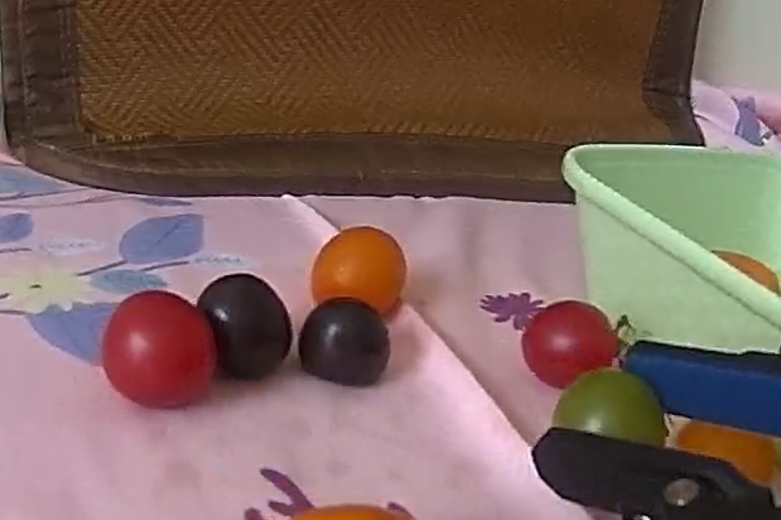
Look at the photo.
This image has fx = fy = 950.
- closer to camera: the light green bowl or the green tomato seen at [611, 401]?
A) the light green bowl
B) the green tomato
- B
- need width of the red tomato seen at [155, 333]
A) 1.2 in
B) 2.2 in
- A
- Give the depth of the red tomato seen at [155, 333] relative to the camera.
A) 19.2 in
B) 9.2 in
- B
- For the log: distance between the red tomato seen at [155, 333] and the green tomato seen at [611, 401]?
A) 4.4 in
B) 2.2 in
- A
